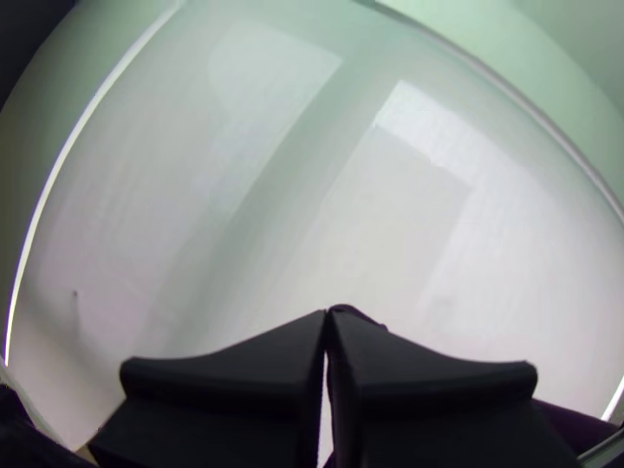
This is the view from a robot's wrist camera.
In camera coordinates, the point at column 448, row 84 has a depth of 556 mm.
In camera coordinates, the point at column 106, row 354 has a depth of 501 mm.
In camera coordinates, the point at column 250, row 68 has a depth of 550 mm.
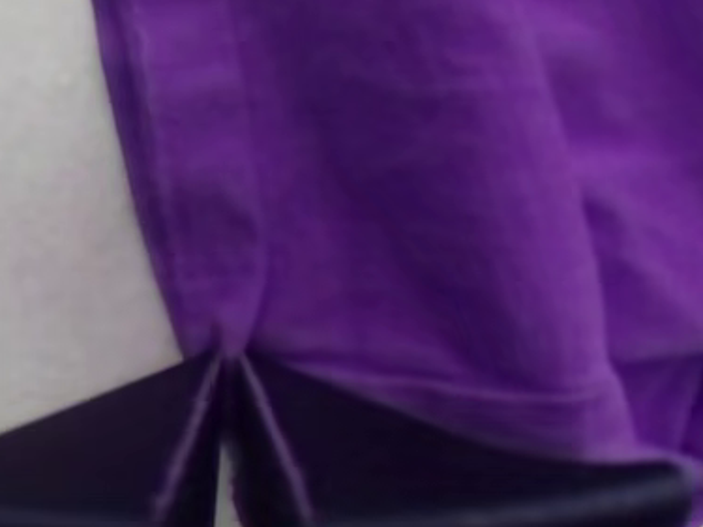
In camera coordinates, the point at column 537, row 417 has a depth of 102 mm.
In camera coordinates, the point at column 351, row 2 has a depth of 93 mm.
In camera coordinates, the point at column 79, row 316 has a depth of 112 mm.
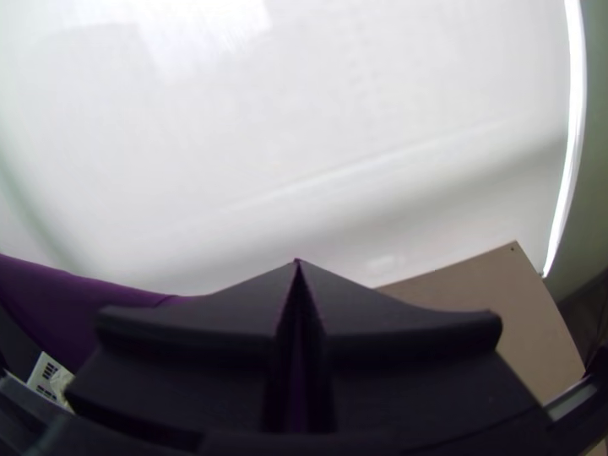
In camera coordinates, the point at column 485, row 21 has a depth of 300 mm.
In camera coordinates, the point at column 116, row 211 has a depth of 519 mm.
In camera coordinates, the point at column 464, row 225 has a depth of 563 mm.
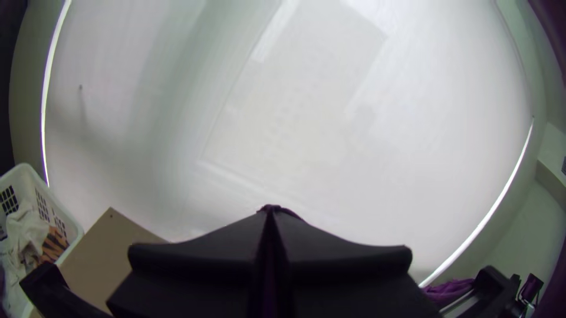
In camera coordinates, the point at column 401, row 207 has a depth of 463 mm.
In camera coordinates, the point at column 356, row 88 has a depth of 340 mm.
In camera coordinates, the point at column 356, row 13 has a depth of 276 mm.
